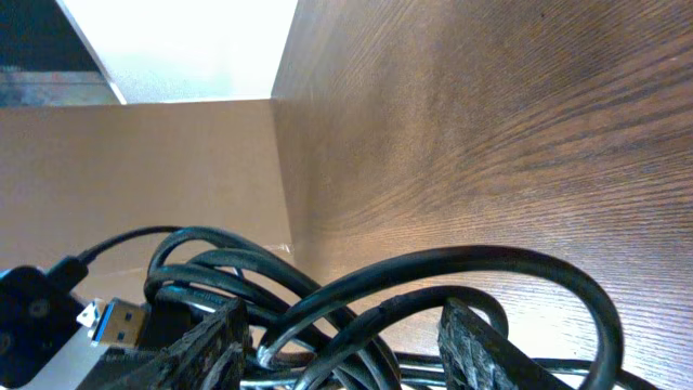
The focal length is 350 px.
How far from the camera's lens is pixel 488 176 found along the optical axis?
9.47 inches

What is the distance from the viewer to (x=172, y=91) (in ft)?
2.79

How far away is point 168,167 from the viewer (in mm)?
850

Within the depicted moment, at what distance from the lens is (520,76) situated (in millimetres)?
207

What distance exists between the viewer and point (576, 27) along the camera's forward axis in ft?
0.57

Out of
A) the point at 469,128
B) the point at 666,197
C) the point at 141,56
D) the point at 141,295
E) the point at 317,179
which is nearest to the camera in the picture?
the point at 666,197

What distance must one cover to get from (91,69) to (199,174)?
369mm

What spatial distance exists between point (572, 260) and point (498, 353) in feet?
0.52

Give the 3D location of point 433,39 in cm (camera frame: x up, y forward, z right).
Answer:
(12.3, 28.0, 7.2)

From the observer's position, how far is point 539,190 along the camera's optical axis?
20.4 centimetres

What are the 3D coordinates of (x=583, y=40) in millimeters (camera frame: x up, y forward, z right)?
(75, 171, 117)

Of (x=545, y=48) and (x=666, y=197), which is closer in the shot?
(x=666, y=197)

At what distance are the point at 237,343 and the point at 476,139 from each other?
0.21m

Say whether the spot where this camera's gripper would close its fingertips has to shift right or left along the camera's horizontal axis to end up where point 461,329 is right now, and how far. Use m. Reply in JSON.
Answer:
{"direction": "right", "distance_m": 0.026}

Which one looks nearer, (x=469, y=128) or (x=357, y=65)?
(x=469, y=128)

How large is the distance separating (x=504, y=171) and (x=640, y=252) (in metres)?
0.09

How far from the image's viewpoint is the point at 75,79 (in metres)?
0.86

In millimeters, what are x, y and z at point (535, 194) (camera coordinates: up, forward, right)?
(-1, 207, 113)

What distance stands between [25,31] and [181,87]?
29.7 centimetres

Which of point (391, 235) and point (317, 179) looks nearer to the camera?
point (391, 235)

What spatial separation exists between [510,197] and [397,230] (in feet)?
0.52

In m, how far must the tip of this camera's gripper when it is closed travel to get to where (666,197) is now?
0.15

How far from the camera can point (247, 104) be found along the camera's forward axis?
960 millimetres

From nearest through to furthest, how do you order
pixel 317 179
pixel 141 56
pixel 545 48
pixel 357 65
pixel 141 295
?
1. pixel 545 48
2. pixel 357 65
3. pixel 317 179
4. pixel 141 56
5. pixel 141 295

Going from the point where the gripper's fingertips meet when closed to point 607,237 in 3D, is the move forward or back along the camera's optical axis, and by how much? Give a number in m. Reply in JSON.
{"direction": "forward", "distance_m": 0.076}

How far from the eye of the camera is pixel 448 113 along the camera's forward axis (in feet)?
0.89

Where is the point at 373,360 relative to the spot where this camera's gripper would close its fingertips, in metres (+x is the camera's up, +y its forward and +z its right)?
(-0.019, 0.018, 0.010)
